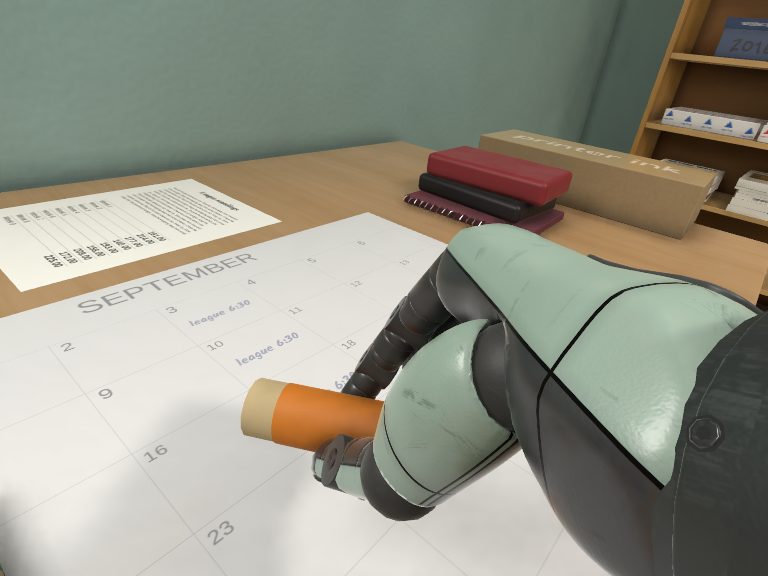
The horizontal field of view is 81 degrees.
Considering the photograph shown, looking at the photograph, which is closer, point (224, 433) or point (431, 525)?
point (431, 525)

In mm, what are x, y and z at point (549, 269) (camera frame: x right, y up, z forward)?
(33, 4, 89)

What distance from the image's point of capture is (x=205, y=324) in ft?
1.188

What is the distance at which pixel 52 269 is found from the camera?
421mm

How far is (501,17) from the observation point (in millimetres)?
1257

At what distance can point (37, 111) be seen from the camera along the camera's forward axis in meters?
0.584

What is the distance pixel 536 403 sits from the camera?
7.0 cm

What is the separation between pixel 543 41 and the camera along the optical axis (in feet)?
4.864

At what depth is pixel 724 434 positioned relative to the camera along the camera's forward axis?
4.6cm

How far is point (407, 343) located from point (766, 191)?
71.28 inches

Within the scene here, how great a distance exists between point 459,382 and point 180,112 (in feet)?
2.535

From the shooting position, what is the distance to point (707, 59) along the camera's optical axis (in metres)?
1.458

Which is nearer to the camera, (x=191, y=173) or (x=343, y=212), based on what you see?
(x=343, y=212)

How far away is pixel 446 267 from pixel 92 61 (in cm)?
69.7

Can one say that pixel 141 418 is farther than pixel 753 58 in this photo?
No

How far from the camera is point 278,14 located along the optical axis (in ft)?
2.537

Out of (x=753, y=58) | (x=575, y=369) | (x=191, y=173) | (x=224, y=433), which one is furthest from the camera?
(x=753, y=58)

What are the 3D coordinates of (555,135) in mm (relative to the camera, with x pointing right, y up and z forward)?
(707, 629, 1859)

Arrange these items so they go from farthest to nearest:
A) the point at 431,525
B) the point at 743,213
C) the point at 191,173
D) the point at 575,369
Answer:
the point at 743,213 → the point at 191,173 → the point at 431,525 → the point at 575,369

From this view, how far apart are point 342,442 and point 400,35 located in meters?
1.053

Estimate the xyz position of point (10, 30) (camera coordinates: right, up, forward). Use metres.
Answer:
(-0.443, 0.306, 0.535)

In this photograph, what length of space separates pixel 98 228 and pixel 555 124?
1.756m

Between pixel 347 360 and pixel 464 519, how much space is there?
0.142 m
